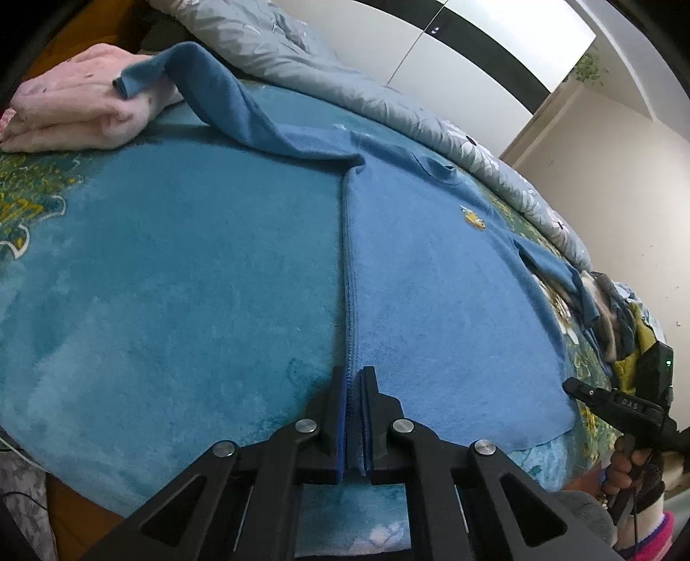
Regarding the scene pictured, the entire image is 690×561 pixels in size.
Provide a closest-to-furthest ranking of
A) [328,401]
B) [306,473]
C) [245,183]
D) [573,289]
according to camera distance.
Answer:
[306,473] < [328,401] < [245,183] < [573,289]

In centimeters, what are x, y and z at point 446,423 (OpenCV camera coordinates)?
(5.7, 7.0, 13.7)

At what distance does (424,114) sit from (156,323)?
2.510 feet

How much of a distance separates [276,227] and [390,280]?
0.292ft

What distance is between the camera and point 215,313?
0.12m

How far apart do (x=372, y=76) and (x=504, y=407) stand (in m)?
1.90

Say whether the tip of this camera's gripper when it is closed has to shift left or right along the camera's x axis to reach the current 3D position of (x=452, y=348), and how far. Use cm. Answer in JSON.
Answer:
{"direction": "right", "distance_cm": 7.3}

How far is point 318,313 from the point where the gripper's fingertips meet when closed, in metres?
0.04

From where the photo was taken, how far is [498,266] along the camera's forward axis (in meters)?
0.30

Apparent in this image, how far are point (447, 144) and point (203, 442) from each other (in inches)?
28.87

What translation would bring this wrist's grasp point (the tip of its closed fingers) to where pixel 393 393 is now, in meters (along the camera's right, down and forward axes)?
(0.023, 0.013, 0.004)

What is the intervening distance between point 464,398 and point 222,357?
0.477 ft

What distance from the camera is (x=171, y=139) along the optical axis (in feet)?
0.59

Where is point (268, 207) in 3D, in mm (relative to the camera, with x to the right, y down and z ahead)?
(-61, -71, 182)

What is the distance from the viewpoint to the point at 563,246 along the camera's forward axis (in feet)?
2.35

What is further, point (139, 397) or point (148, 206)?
point (148, 206)

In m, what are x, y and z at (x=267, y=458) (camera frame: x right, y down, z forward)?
(-0.022, 0.042, 0.061)

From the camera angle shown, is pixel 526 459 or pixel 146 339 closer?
pixel 146 339

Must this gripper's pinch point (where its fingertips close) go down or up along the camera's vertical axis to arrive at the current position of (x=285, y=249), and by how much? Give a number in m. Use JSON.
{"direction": "up", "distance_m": 0.070}

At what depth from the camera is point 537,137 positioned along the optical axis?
2.31 meters

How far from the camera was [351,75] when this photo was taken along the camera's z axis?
1.799 ft

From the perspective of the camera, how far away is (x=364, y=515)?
9.4cm

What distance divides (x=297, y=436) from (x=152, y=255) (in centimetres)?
12.5

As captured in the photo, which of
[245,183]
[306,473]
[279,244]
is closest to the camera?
[306,473]

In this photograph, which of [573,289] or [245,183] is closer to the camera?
[245,183]

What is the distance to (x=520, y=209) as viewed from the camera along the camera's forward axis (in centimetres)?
65.6

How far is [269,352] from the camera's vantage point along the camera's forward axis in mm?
122
